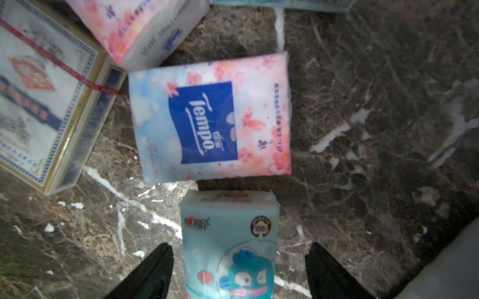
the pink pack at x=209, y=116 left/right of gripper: Left
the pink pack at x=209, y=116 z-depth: 0.08 m
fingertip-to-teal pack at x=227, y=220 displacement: 0.01 m to the left / 0.02 m up / 0.00 m back
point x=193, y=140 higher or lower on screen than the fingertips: Higher
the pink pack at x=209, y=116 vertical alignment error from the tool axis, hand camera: 0.07 m up
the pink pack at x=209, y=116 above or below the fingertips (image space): Above
